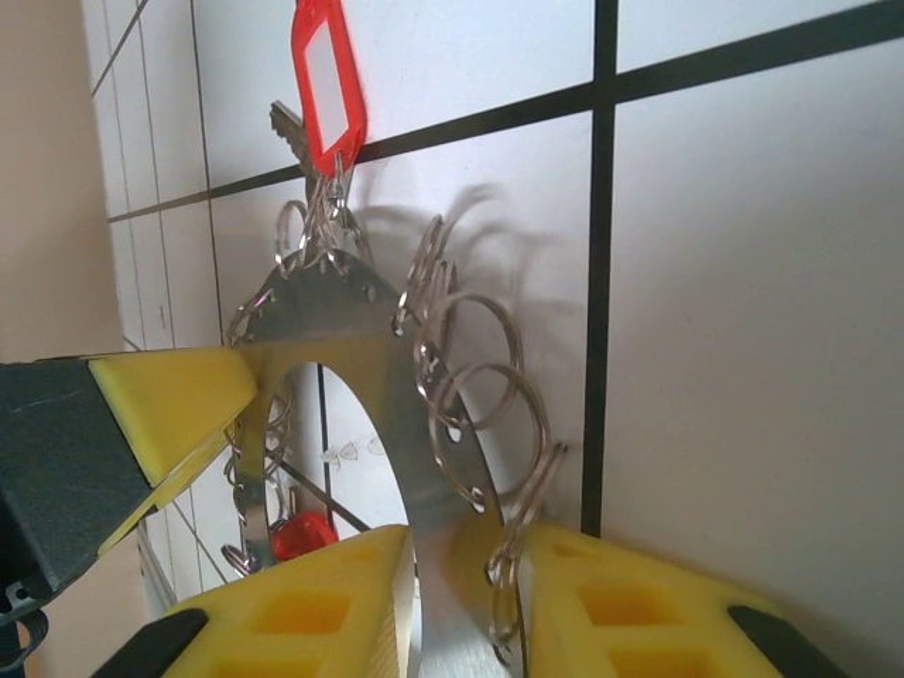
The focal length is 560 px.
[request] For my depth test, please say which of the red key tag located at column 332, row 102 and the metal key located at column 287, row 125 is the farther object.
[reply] Of the pair the red key tag located at column 332, row 102 and the metal key located at column 287, row 125, the one farther out is the metal key.
